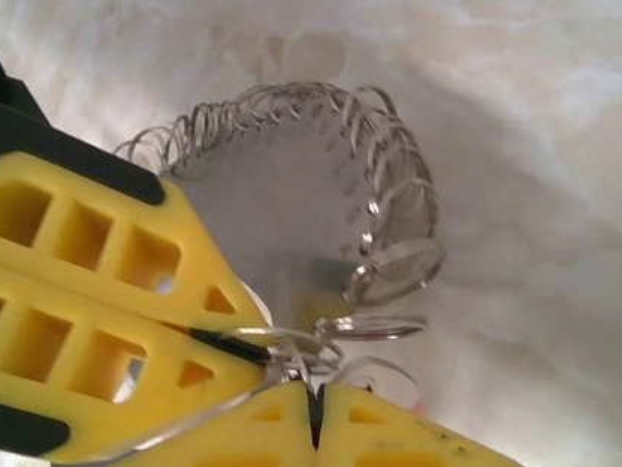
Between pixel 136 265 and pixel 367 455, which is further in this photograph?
pixel 136 265

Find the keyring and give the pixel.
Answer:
[286, 189]

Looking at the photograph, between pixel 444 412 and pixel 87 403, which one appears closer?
pixel 87 403

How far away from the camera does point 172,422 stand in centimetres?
10.2

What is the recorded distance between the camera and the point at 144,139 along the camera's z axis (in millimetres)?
246

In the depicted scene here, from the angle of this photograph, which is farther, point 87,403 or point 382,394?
point 382,394

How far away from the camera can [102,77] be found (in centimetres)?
28.1

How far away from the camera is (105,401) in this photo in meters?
0.098

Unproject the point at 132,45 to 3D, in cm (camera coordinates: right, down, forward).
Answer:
(-8.3, -8.7, 26.8)

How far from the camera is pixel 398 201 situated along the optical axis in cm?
12.7

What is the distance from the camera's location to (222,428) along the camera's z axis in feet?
0.256

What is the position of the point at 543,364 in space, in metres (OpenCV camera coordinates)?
(0.051, 0.028, 0.129)

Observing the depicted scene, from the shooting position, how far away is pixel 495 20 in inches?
5.90

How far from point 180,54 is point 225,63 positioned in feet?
0.104

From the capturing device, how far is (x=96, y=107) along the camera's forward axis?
280 millimetres

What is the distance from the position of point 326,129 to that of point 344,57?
4.1 cm

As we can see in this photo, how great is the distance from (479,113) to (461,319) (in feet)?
0.172

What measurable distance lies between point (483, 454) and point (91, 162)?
0.078m
